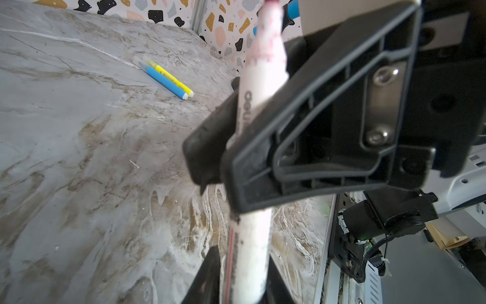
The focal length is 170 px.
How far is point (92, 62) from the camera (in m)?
0.316
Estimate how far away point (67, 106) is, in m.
0.244
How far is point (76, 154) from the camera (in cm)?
21.2
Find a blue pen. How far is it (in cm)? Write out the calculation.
Position in the image: (167, 83)
Endpoints: (133, 58), (187, 98)
Size in the image = √((187 - 133)² + (98 - 58)²) = 67 px
Actual size ≈ 14.2 cm
Depth = focal length × actual size / size in the image = 170 × 14.2 / 67 = 36.0 cm
